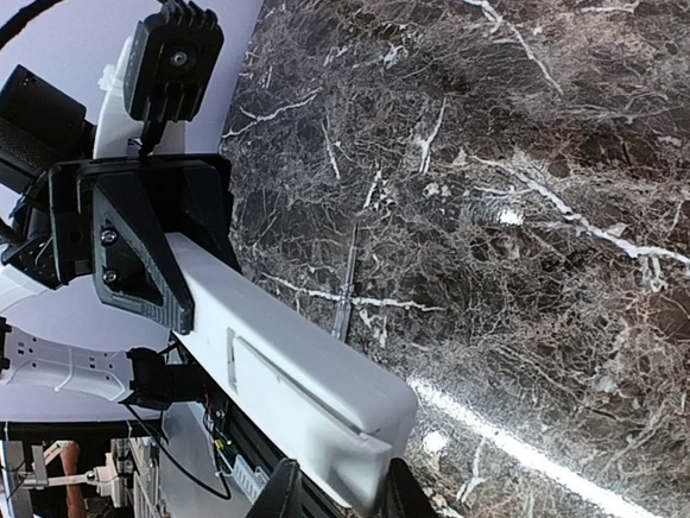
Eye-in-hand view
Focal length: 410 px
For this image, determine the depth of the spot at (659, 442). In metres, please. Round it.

0.17 metres.

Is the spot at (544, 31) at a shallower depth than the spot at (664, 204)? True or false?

False.

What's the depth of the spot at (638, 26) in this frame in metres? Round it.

0.20 metres.

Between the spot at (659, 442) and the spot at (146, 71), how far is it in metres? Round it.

0.33 metres.

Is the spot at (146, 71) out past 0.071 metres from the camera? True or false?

True.

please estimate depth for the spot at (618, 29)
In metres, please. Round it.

0.21 metres.

